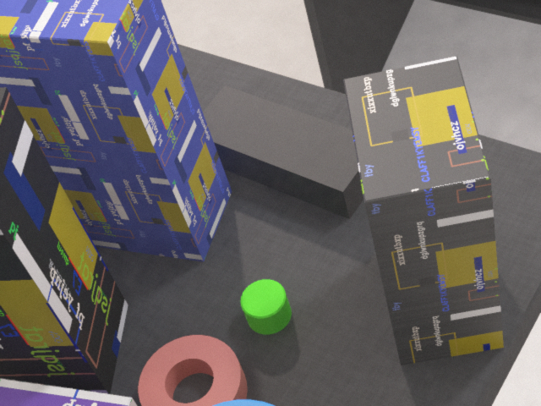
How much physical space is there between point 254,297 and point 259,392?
63 mm

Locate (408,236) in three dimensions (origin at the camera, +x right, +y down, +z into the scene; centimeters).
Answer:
(7.4, 1.8, 58.4)

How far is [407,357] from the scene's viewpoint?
68.0 cm

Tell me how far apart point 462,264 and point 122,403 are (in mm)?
221

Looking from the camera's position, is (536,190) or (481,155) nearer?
(481,155)

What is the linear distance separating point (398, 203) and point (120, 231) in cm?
27.1

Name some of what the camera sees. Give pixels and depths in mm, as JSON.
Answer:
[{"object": "box", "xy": [428, 208], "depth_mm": 567}]

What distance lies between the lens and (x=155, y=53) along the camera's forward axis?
662 mm

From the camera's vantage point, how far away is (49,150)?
0.713 meters

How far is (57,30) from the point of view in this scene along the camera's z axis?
2.041 feet

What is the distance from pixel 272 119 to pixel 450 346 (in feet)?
0.733

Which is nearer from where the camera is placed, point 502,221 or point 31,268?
point 31,268

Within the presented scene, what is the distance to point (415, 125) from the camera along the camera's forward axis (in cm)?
58.3

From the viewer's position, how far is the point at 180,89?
2.301 feet

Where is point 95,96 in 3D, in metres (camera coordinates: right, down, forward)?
(-0.104, -0.064, 0.650)

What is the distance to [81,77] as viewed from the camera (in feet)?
2.097

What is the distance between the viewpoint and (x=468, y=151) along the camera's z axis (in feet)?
1.853

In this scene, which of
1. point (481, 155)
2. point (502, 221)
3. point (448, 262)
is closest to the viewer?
point (481, 155)
